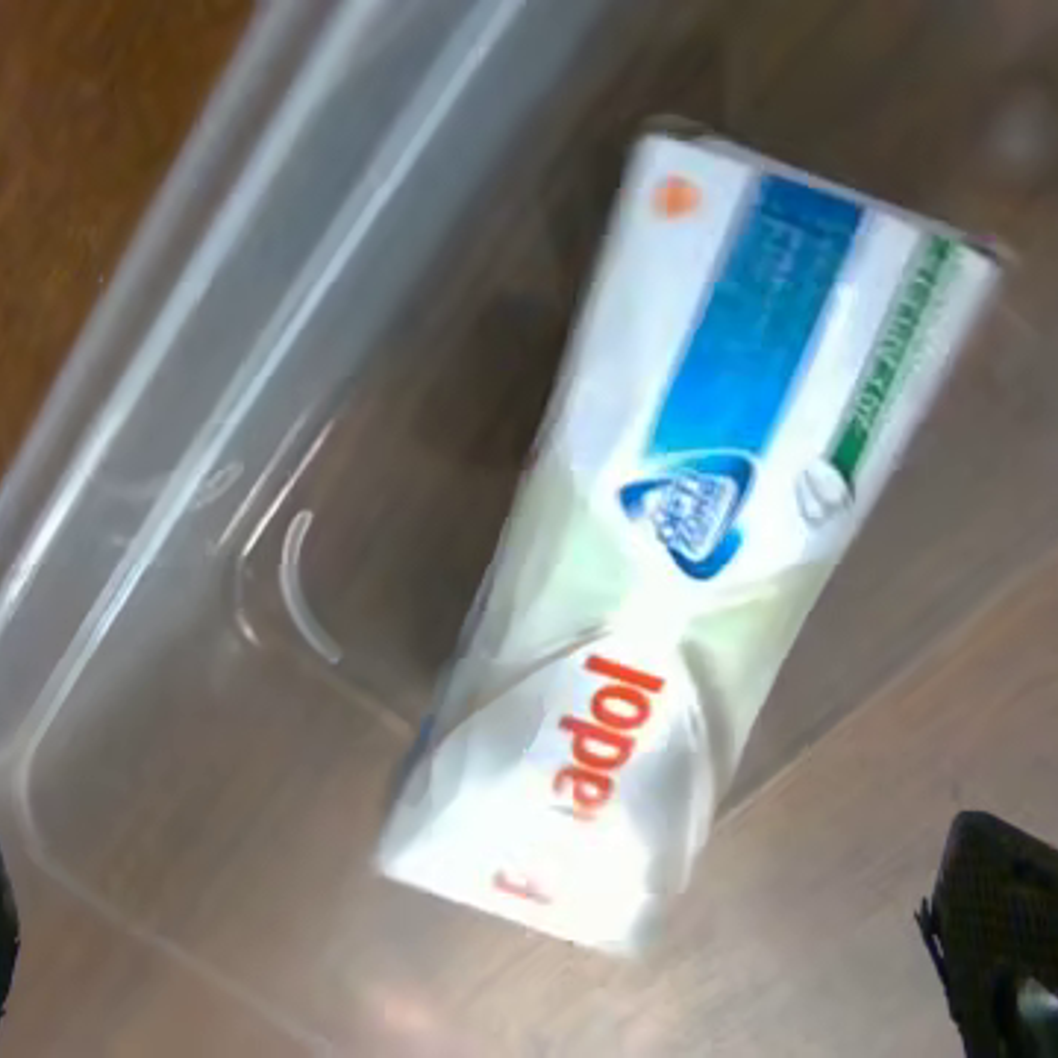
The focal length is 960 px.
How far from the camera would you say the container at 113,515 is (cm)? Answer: Maybe 18.8 centimetres.
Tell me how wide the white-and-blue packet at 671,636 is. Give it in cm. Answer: 4.4 centimetres wide.
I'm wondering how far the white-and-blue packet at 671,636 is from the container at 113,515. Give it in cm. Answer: Close to 11.5 centimetres.
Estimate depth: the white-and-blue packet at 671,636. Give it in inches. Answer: That's 5.3 inches.
